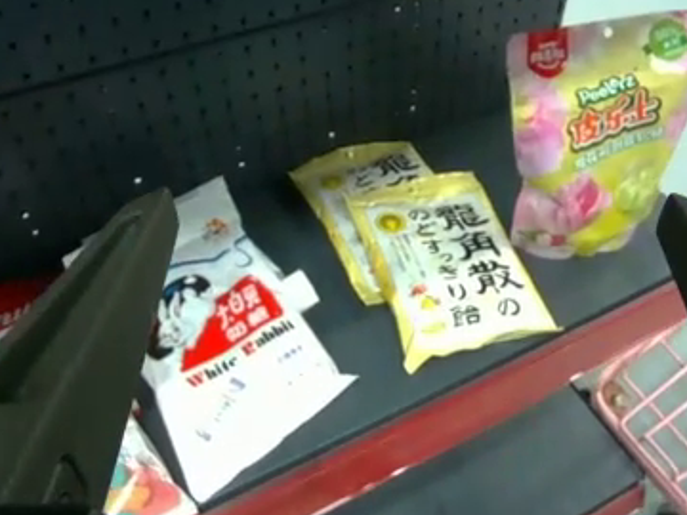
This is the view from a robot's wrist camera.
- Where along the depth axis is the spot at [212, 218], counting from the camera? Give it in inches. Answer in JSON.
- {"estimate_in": 21.4}
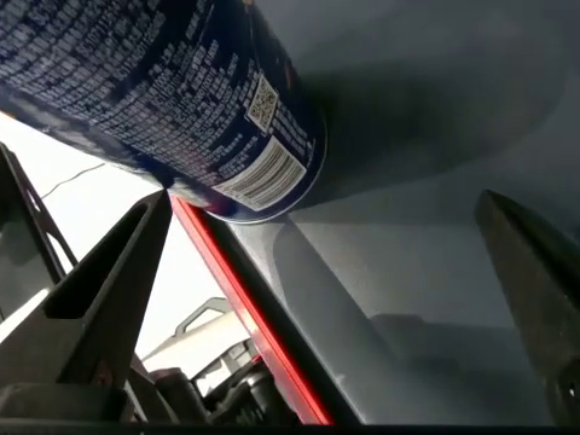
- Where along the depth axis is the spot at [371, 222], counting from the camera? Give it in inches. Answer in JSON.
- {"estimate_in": 5.7}
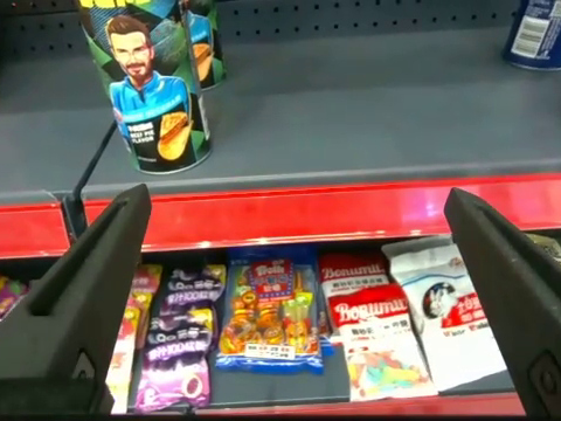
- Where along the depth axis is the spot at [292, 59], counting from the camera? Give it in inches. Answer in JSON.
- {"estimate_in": 17.7}
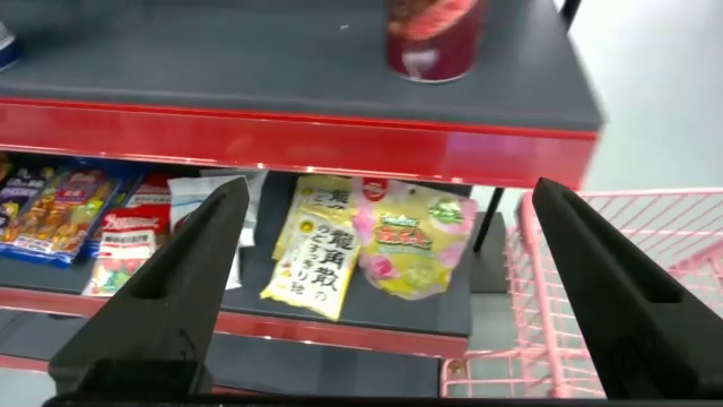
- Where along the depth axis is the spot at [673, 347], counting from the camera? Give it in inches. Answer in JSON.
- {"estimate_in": 2.6}
